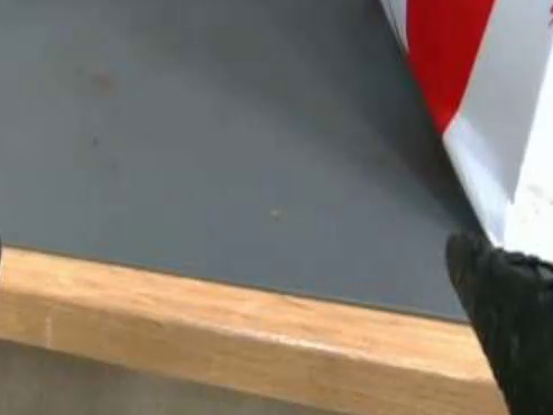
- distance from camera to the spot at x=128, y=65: 13.4 inches.
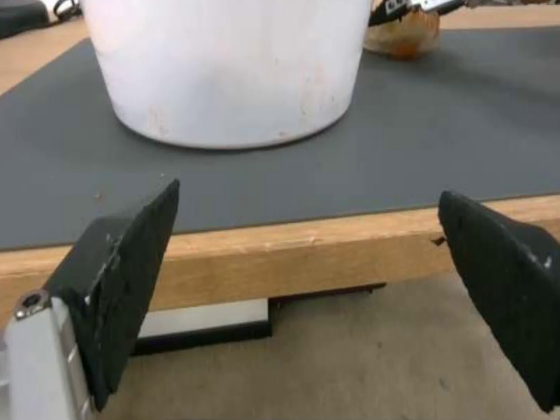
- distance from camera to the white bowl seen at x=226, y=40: 7.0 inches.
